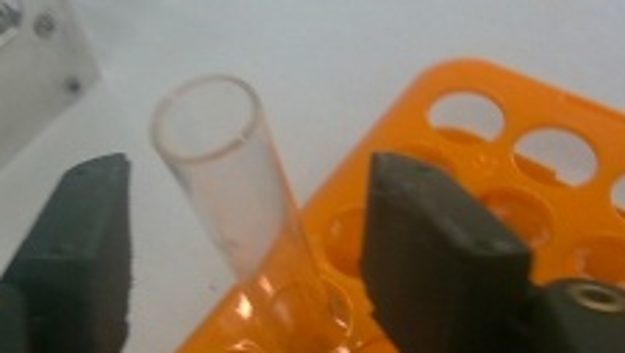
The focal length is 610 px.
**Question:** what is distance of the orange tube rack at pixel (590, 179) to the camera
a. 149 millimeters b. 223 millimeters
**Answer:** a.

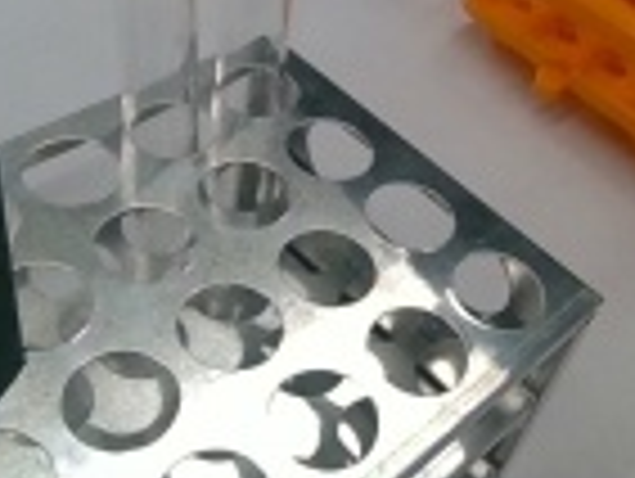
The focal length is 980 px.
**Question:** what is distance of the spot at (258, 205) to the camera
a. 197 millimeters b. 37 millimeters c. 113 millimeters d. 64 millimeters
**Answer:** a.

